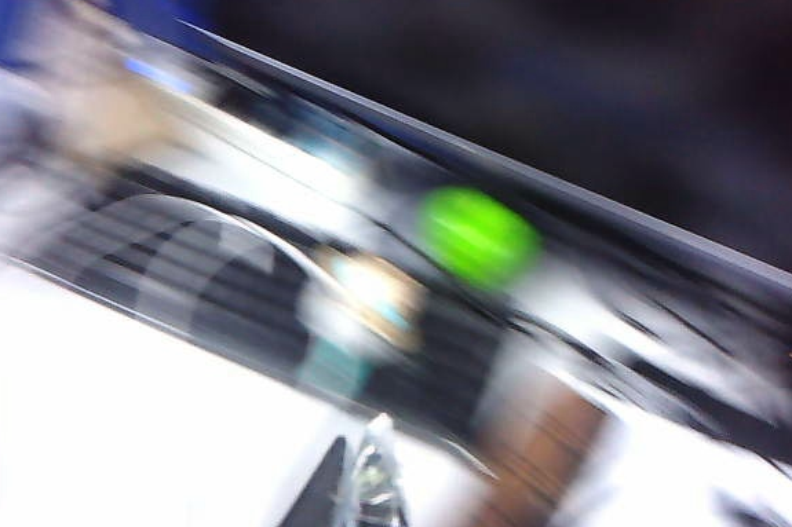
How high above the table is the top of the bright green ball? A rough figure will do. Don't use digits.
eighty-one millimetres
